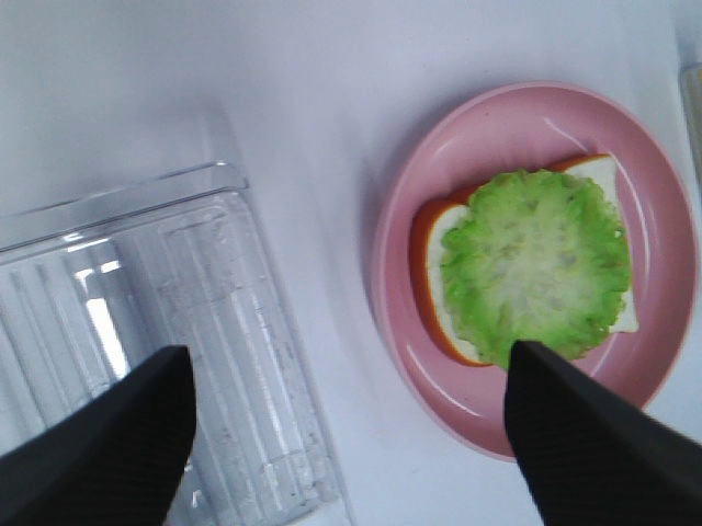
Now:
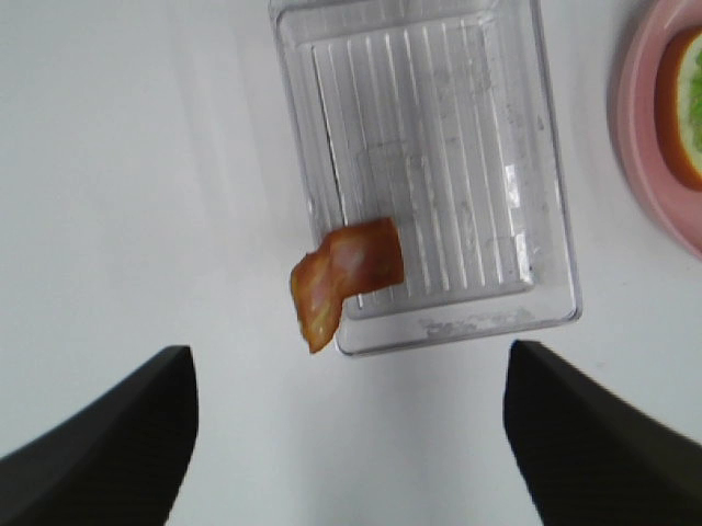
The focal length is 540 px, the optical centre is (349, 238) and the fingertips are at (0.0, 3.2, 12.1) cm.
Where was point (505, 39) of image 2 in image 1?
[240, 234]
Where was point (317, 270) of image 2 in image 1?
out of view
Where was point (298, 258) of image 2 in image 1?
out of view
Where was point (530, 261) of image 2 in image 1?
[313, 476]
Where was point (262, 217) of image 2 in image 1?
out of view
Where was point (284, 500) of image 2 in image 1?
out of view
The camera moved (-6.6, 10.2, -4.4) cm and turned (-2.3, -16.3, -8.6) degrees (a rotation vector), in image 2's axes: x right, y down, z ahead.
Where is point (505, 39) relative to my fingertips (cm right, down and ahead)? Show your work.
In image 1: (240, 234)
Lens distortion: small
With the camera's turn undone = (240, 234) rotated by (2.3, 16.3, 8.6) degrees = (398, 208)
Shift in y = 208 − 39 = 169 px
Pixels from centre = 208 − 238 = -30 px
Depth = (focal length × move down − pixels from centre × move ahead) / shift = (540 × 10.2 − (-30) × (-4.4)) / 169 = (5508 − 132) / 169 = 5376 / 169 = 31.8 cm
Right of the camera = (x − centre x) × depth / focal length = (505 − 349) × 31.8 / 540 = 9.2 cm
Down from the camera = (y − centre y) × depth / focal length = (39 − 238) × 31.8 / 540 = -11.7 cm
From the fingertips = (right, down, depth) − fingertips = (9.2, -11.7, 31.8) − (0.0, 3.2, 12.1) = (9.2, -14.9, 19.7) cm
Is that point where the fingertips would close? no
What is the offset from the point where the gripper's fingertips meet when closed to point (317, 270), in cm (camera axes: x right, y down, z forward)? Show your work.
In image 1: out of view, so can't triangulate
Depth by eye ≈ 26.1 cm
Right of the camera = (x − centre x) × depth / focal length = (317 − 349) × 26.1 / 540 = -1.5 cm
Down from the camera = (y − centre y) × depth / focal length = (270 − 238) × 26.1 / 540 = 1.5 cm
From the fingertips = (right, down, depth) − fingertips = (-1.5, 1.5, 26.1) − (0.0, 3.2, 12.1) = (-1.5, -1.7, 14.0) cm
Is that point where the fingertips would close? no
